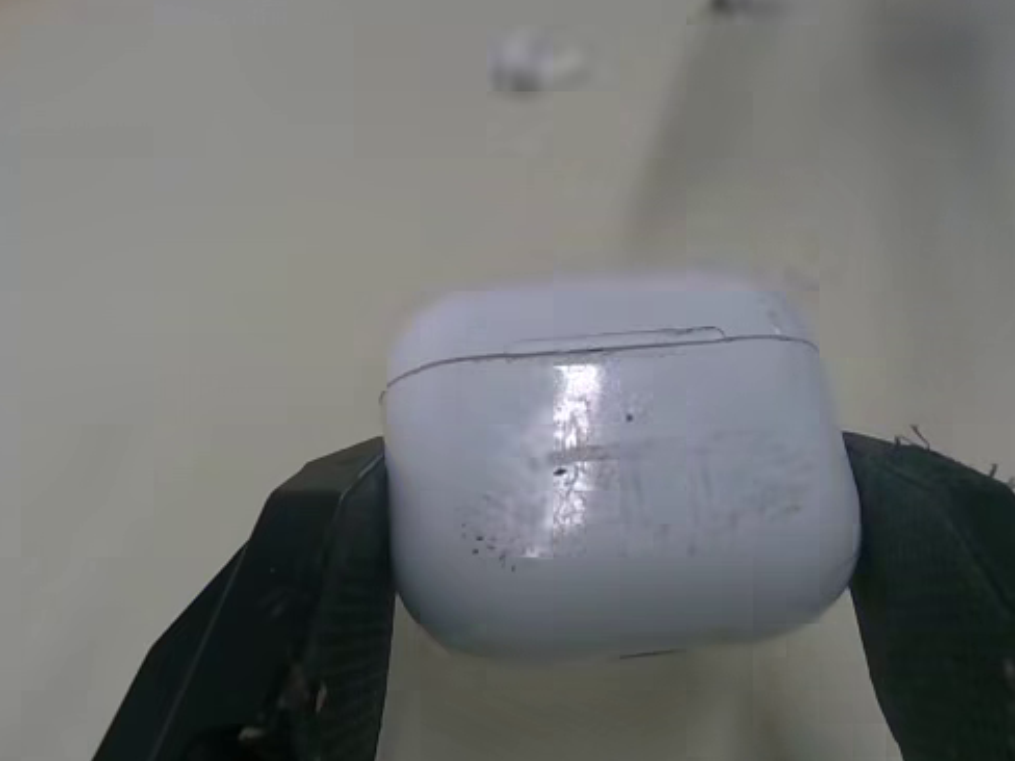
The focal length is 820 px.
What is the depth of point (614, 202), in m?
0.23
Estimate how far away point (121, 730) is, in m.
0.06
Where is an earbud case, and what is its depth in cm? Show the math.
Pixel: (622, 466)
Opposite edges: (389, 483), (845, 451)
Apparent size = √((845 − 389)² + (483 − 451)²) = 457 px
Physical size ≈ 4.9 cm
Depth = focal length × physical size ÷ apparent size = 820 × 4.9 ÷ 457 = 8.8 cm
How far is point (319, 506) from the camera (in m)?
0.08
